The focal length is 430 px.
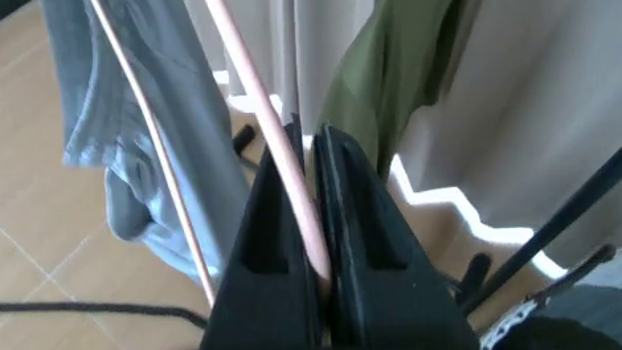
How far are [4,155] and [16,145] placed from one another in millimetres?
47

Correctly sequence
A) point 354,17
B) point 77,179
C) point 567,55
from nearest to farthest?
point 567,55, point 354,17, point 77,179

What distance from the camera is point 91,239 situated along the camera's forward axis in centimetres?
114.9

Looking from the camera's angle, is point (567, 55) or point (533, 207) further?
point (533, 207)

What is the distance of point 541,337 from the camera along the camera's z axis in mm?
877

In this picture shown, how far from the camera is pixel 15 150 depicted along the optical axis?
1.294 m

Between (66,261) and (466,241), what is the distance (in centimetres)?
105.0

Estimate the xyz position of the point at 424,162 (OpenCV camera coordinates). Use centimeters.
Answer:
(25.7, -3.0, 101.3)

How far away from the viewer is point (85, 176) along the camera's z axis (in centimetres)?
125.5

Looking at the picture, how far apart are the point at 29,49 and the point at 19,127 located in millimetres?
341

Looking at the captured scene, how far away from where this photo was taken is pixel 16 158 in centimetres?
128.0

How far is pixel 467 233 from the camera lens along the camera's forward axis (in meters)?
1.156

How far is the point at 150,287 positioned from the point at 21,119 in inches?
30.01

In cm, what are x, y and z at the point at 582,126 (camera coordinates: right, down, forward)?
(43.3, -7.8, 71.7)

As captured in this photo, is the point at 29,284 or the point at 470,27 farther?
the point at 29,284

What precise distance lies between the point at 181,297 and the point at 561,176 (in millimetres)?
873

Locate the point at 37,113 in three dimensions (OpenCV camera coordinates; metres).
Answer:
(-0.906, -0.203, 1.359)

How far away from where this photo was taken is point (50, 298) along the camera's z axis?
106.8 cm

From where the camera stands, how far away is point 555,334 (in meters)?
0.854

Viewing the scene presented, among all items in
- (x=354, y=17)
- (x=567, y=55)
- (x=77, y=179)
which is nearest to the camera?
(x=567, y=55)

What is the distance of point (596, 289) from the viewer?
0.747 meters

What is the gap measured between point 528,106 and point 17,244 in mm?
1275
